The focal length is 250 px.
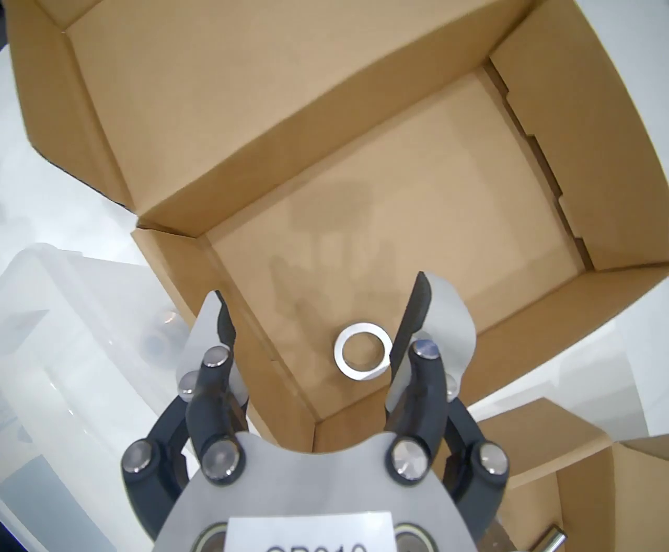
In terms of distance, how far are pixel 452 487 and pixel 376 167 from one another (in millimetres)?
210

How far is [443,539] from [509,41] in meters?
0.286

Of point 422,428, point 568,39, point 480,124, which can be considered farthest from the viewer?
point 480,124

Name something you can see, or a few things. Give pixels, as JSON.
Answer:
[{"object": "clear plastic bin", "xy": [54, 341]}, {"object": "flat metal ring", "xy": [363, 357]}]

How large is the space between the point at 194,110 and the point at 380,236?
6.48 inches

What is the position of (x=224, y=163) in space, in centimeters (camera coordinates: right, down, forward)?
(-6.6, -7.0, 15.7)

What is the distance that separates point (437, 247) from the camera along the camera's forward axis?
0.704ft

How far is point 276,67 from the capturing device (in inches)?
6.08

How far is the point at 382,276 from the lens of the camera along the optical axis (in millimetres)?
219

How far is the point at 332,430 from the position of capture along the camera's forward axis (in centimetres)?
21.1

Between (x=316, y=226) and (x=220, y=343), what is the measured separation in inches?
5.73

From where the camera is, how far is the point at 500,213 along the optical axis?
0.210 meters

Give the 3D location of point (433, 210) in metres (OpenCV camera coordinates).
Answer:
(0.090, -0.054, 0.213)

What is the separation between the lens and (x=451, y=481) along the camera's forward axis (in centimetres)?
6.9

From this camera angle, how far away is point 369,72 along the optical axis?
151mm

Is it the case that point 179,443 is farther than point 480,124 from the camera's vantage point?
No

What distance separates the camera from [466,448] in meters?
0.073
